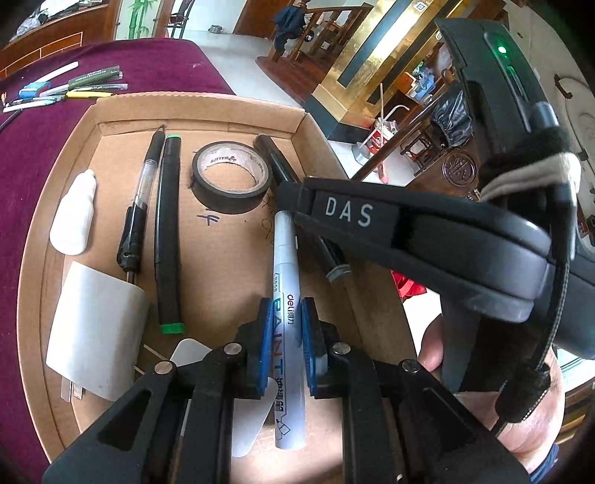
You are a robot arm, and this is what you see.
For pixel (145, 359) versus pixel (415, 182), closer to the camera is pixel (145, 359).
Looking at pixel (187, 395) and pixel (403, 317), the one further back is pixel (403, 317).
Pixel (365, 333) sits 14 centimetres from the camera.
